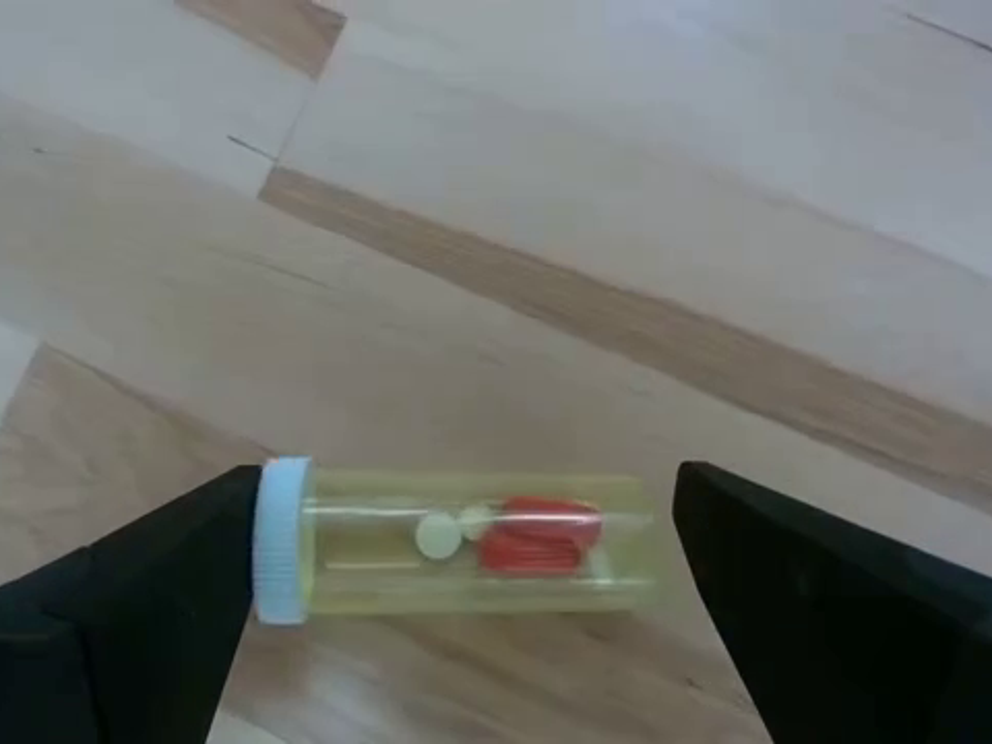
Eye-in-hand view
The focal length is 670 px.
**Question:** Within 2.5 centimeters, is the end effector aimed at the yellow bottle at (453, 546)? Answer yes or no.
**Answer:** Yes.

